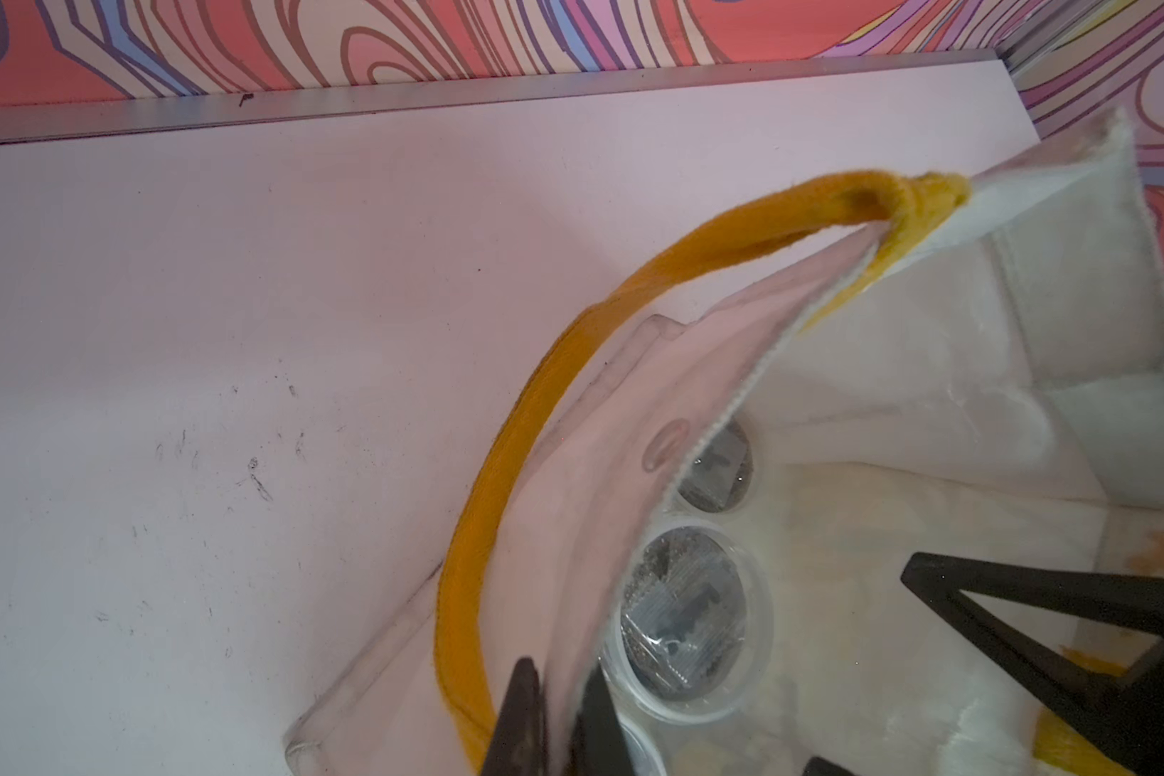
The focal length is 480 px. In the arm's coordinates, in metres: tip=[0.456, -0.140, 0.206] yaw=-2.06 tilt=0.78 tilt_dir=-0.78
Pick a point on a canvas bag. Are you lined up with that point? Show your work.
Canvas bag: at (979, 413)
Going straight down, the gripper lands at: (452, 604)
Error right in the image: about 0.196 m
Error up in the image: about 0.077 m
Image right, in the arm's axes = (cos(yaw), sin(yaw)) = (cos(-2.06), sin(-2.06)) = (-0.470, -0.883)
Image up, in the arm's axes = (-sin(yaw), cos(yaw)) = (0.883, -0.470)
Move = error right * image right + error up * image up = 0.196 * (-0.470, -0.883) + 0.077 * (0.883, -0.470) = (-0.024, -0.209) m
Target = tip + move = (0.456, -0.140) + (-0.024, -0.209) = (0.432, -0.349) m
Distance to move = sqrt((-0.024)^2 + (-0.209)^2) = 0.210 m
Lined up (within 0.02 m)? 0.210 >= 0.02, so no
